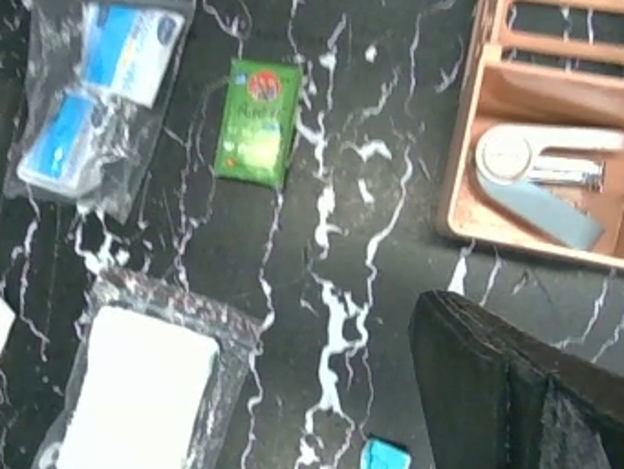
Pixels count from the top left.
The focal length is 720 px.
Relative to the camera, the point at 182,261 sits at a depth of 37 centimeters.
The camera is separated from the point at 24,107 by 38 centimeters.
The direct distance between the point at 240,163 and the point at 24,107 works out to 13 centimeters.
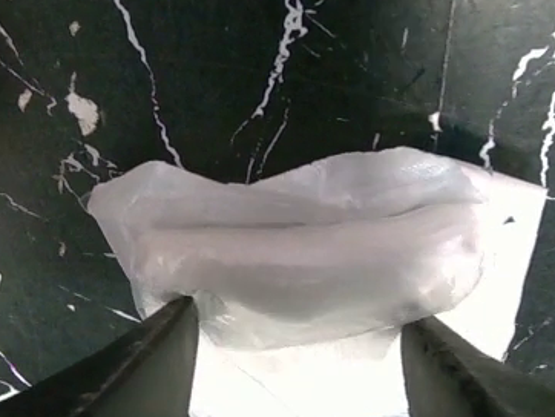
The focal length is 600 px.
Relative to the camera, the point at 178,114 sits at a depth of 12 centimeters.
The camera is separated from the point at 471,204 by 12 centimeters.
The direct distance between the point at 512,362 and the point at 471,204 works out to 8 centimeters.
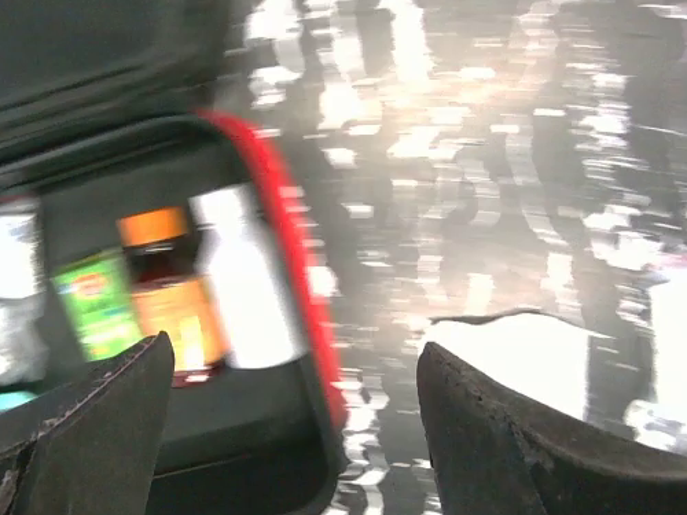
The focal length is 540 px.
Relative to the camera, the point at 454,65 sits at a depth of 32 centimeters.
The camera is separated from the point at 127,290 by 31 centimeters.
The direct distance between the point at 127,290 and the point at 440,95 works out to 22 centimeters.
